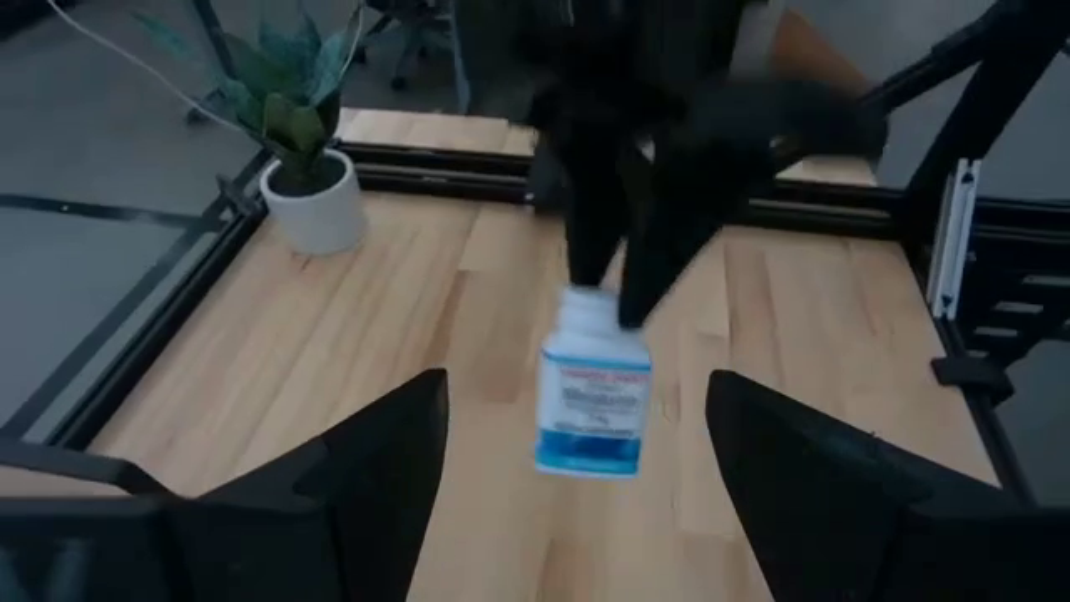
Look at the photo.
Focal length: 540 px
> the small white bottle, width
Maybe 4.8 centimeters.
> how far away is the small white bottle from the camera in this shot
Roughly 23.2 centimeters.
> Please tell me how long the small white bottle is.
I make the small white bottle about 8.3 centimeters.
